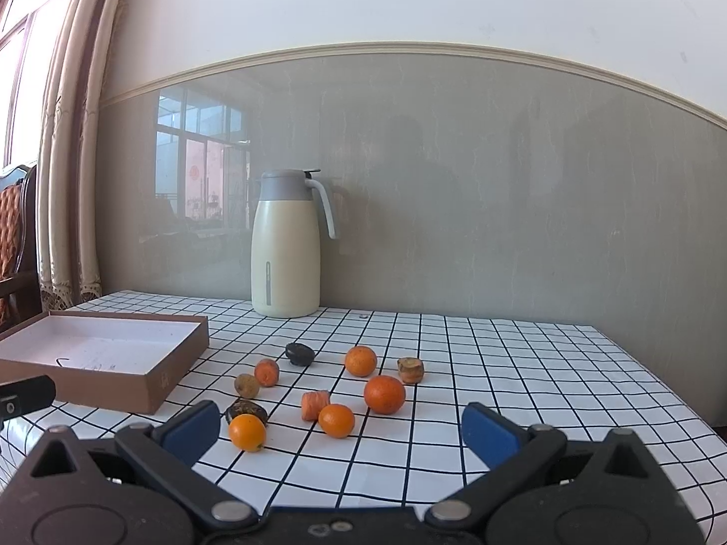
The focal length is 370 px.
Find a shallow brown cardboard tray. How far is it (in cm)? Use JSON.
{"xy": [114, 390], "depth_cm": 33.3}
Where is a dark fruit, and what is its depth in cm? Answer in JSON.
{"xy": [300, 354], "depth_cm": 47.8}
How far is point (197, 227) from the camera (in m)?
0.806
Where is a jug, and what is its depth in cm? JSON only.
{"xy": [286, 239], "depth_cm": 64.5}
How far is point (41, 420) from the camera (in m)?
0.295
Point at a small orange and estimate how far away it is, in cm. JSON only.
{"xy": [336, 419], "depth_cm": 32.4}
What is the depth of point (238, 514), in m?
0.055
